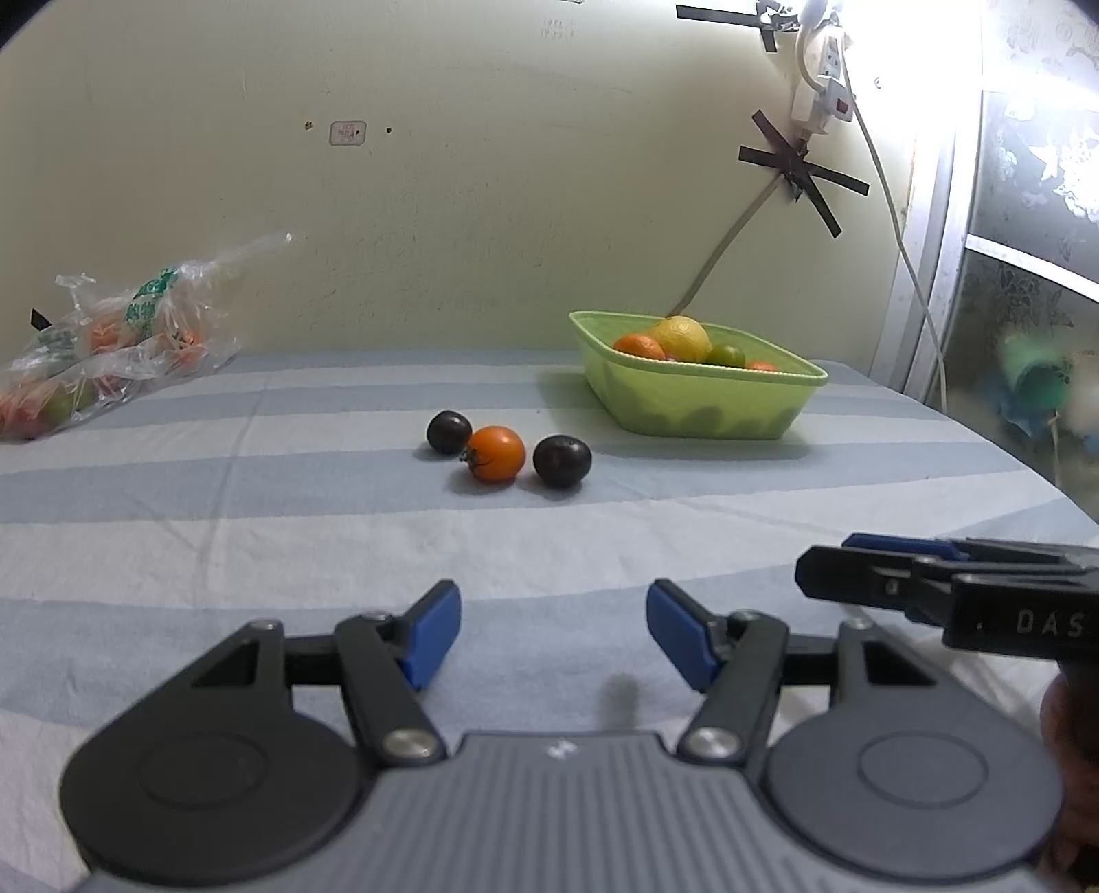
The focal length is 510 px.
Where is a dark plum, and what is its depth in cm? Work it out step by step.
Position in the image: (448, 431)
Opposite edges: (437, 454), (458, 413)
Size in the image = sqrt((458 - 437)^2 + (454 - 413)^2) = 46 px
Actual size ≈ 2.5 cm
Distance = focal length * actual size / size in the image = 510 * 2.5 / 46 = 27.7 cm
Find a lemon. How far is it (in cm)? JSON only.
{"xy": [681, 336], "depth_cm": 35.7}
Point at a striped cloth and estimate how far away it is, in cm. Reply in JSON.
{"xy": [275, 549], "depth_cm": 19.1}
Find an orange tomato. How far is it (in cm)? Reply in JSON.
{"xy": [495, 453], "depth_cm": 24.9}
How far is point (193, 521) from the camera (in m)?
0.196
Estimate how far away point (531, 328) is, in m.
0.517
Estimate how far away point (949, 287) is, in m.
0.563
